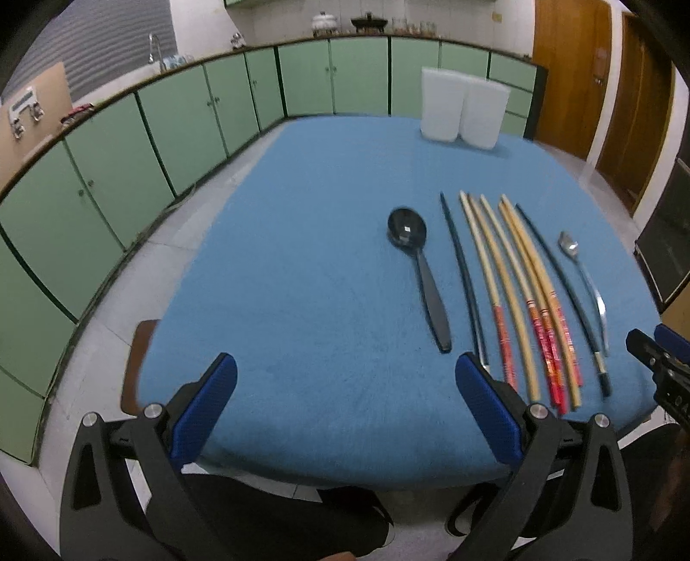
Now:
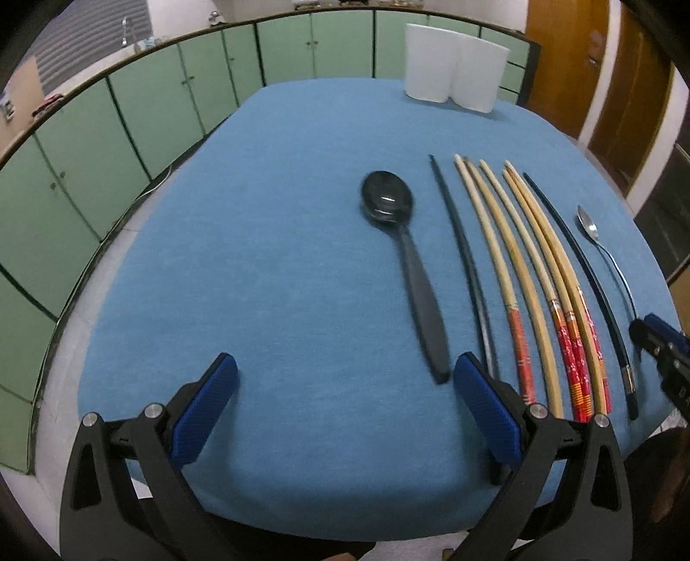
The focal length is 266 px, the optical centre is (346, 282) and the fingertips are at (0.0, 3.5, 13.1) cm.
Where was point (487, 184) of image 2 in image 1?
[484, 214]
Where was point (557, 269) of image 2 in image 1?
[535, 278]
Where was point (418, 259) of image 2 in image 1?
[429, 274]
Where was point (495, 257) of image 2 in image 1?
[485, 270]
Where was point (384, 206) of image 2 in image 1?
[404, 234]
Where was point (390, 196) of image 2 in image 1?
[409, 226]
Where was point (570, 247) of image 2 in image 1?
[549, 262]
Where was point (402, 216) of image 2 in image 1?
[418, 241]
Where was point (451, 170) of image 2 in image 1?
[456, 204]
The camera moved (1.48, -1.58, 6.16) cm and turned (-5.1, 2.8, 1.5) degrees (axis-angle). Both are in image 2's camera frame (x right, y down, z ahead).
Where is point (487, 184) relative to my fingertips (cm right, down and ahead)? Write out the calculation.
In image 1: (484, 214)
Lens distortion: too large to triangulate
Estimated depth ≈ 19.7 cm
Right of the camera ≈ 12.4 cm
Down from the camera ≈ -8.6 cm
From the fingertips = (right, down, depth) - fingertips = (12.4, -8.6, 19.7) - (0.0, 3.5, 13.1) = (12.4, -12.1, 6.6) cm
Between the fingers? no
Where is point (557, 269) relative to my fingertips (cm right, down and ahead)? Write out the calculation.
In image 1: (535, 278)
Lens distortion: too large to triangulate
Estimated depth ≈ 13.9 cm
Right of the camera ≈ 14.4 cm
Down from the camera ≈ -0.9 cm
From the fingertips = (right, down, depth) - fingertips = (14.4, -0.9, 13.9) - (0.0, 3.5, 13.1) = (14.4, -4.4, 0.8) cm
Between the fingers? no
